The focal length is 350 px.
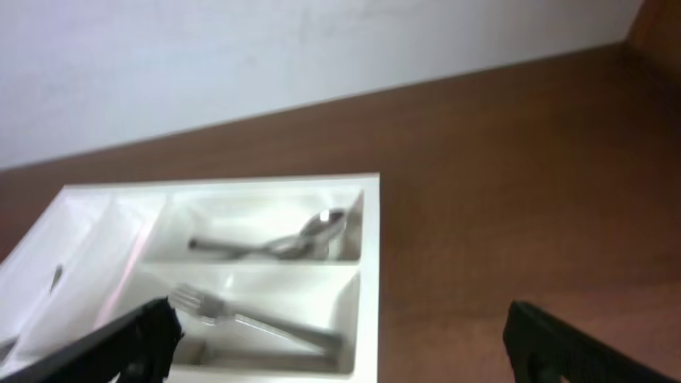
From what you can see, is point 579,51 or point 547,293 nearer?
point 547,293

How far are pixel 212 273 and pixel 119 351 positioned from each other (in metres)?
0.30

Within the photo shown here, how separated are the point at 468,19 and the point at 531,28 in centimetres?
11.8

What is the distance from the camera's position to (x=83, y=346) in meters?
0.07

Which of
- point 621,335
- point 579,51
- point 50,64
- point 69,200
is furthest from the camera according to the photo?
point 579,51

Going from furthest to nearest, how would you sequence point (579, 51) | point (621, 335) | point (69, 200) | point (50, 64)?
point (579, 51) → point (50, 64) → point (69, 200) → point (621, 335)

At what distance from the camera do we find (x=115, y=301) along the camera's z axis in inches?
13.49

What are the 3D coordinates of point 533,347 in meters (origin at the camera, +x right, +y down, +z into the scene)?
(0.046, 0.037, 0.081)

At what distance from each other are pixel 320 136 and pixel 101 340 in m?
0.50

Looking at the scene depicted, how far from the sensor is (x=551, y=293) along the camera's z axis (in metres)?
0.33

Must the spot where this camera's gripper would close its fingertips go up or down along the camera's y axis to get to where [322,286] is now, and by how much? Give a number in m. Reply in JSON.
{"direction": "down", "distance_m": 0.063}

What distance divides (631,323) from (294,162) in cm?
42.1

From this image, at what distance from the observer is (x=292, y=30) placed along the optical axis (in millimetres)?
530

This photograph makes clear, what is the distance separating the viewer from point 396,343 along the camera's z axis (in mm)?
323

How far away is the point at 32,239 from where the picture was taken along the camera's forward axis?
0.42 m

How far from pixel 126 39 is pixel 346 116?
0.35 meters

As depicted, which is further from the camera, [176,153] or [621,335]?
[176,153]

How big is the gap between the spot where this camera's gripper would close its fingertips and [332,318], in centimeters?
26.6

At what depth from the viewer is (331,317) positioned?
34.5cm

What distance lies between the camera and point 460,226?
0.40 metres

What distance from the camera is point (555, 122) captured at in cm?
49.3

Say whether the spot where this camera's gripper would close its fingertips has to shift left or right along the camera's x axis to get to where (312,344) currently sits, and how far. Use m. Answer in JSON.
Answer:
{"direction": "left", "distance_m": 0.024}

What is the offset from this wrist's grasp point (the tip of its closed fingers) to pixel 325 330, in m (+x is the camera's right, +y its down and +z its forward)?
(-0.012, 0.103, 0.243)

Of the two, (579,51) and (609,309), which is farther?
(579,51)

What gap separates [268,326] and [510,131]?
0.41m

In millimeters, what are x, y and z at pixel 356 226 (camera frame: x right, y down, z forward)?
(23, 42, 408)

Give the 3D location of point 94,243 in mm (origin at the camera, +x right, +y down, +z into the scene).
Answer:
(-291, 63, 409)
